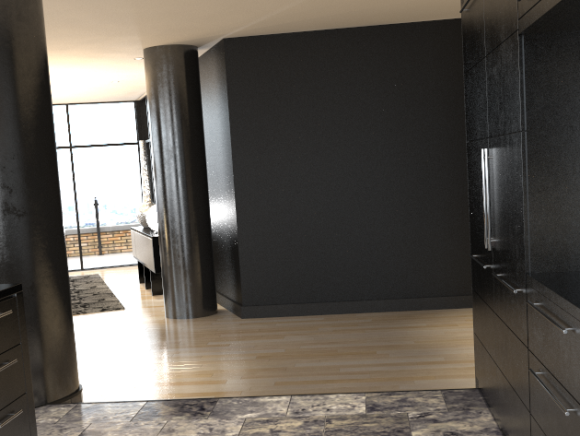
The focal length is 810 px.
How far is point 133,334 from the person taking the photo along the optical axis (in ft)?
25.0

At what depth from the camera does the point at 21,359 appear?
3.17 m

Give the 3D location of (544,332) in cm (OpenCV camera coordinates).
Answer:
(81, 37, 260)

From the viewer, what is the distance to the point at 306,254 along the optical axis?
7.97 metres

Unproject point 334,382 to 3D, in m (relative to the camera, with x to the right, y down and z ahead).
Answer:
(0.30, 1.11, 5.43)

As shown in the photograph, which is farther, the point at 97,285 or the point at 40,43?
the point at 97,285

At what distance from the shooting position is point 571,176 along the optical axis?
2.82 m

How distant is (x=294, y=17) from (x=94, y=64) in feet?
9.83

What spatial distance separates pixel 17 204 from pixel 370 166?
163 inches

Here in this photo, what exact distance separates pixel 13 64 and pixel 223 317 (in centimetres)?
428

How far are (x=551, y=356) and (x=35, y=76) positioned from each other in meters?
3.25

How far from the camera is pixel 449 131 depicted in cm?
778

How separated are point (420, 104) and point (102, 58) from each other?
3.39 m

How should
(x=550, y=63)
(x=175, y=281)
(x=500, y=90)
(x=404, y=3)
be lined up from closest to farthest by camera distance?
(x=550, y=63) < (x=500, y=90) < (x=404, y=3) < (x=175, y=281)

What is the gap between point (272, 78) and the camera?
7887 millimetres

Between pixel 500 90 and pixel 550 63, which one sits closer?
pixel 550 63

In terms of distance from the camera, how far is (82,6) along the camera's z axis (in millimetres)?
6072

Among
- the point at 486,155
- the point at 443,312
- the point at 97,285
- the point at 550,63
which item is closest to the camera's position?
the point at 550,63

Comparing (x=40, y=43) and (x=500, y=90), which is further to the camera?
(x=40, y=43)

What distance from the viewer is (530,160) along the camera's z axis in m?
2.82

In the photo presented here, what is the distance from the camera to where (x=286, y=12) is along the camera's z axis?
6.85 metres

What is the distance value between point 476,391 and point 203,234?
449cm

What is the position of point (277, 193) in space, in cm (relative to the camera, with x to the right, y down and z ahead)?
(-12, -24, 795)
